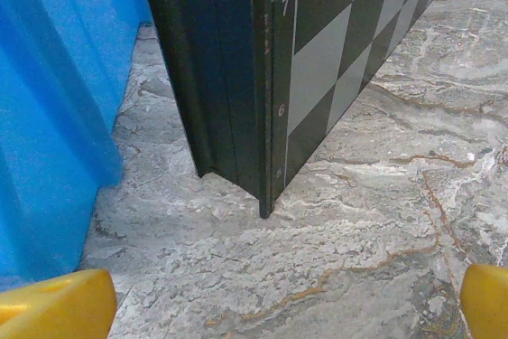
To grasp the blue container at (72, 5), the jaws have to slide left.
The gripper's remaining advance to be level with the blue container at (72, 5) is 8.9 cm.
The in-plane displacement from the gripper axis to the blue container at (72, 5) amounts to 9.0 cm left and 6.5 cm up.
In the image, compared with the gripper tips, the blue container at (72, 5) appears higher.
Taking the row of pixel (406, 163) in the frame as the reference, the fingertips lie below it.
